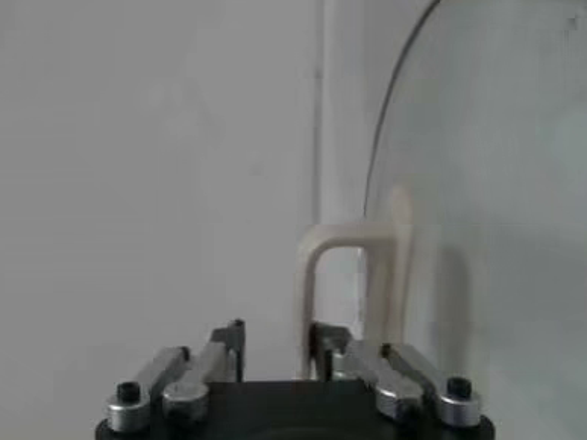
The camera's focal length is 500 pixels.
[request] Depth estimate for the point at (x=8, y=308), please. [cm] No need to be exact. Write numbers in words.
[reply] Fifty-six centimetres
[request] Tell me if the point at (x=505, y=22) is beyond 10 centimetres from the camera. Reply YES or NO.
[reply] YES
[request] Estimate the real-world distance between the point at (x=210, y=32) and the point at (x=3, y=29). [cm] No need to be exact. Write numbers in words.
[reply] Twenty-two centimetres
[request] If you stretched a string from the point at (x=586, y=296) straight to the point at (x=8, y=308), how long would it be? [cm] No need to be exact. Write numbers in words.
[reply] Fifty-nine centimetres
